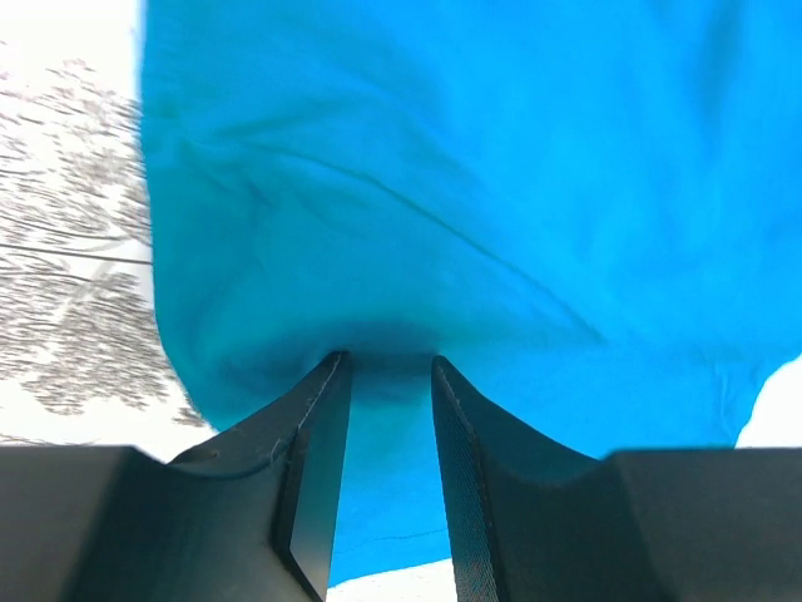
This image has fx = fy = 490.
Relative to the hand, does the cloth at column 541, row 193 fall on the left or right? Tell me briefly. To center on the cloth at column 541, row 193, the arm must translate right.
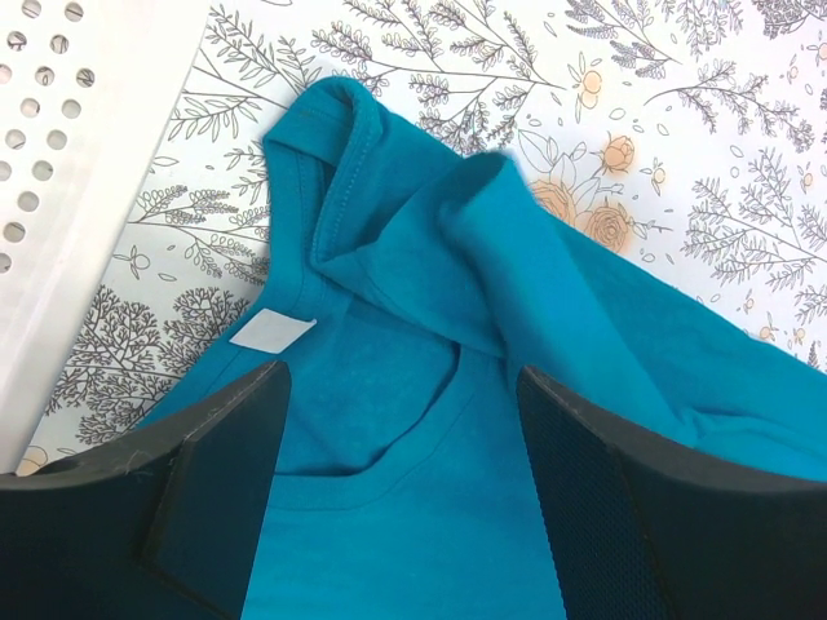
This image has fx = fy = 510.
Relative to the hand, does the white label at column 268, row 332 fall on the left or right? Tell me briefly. To center on the white label at column 268, row 332, the arm must translate left.
